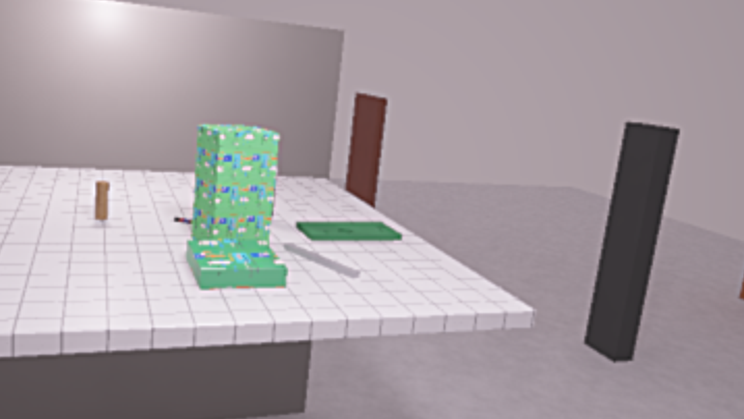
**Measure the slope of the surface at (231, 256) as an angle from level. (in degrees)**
0

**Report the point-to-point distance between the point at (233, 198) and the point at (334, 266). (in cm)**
20.9

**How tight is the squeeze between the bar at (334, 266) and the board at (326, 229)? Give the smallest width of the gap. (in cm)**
6.6

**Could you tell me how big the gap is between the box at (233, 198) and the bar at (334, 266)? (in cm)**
2.9

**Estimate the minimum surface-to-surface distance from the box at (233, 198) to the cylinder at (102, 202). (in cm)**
18.3

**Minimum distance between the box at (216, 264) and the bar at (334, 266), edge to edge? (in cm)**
6.3

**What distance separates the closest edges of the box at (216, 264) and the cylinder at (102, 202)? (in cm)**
25.8

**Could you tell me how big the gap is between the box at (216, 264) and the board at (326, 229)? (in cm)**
14.7

